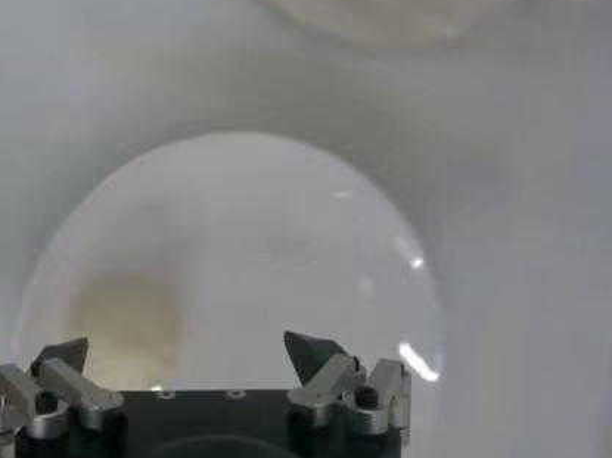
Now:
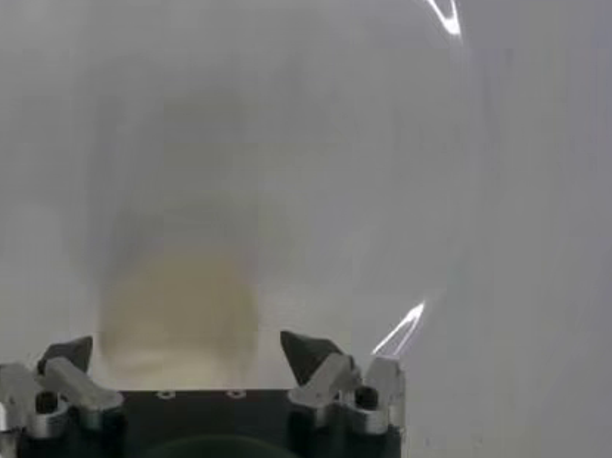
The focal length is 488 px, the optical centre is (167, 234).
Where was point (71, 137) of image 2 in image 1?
[157, 330]
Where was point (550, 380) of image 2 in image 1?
out of view
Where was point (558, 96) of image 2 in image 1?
[514, 351]
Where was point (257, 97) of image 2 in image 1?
[286, 322]
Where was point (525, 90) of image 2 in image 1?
[489, 343]
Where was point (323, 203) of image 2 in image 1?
hidden
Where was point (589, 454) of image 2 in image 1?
out of view
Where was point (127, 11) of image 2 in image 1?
[211, 255]
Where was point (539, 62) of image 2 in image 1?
[501, 325]
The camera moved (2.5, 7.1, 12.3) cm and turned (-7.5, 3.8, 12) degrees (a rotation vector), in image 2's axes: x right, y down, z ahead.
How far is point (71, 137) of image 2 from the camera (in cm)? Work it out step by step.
Match in image 1: (157, 330)
Lens distortion: small
With the camera's turn undone = (157, 330) rotated by (7.5, -3.8, -12) degrees = (138, 269)
Shift in y = 269 − 137 = 132 px
Pixels from centre = 269 − 234 = 35 px
Depth = (focal length × move down − pixels from centre × move ahead) ÷ shift = (488 × 7.1 − 35 × 12.3) ÷ 132 = (3464.8 − 430.5) ÷ 132 = 3034.3 ÷ 132 = 23.0 cm
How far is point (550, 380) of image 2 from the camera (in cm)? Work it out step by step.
Match in image 1: out of view, so can't triangulate
Depth by eye ≈ 33.2 cm
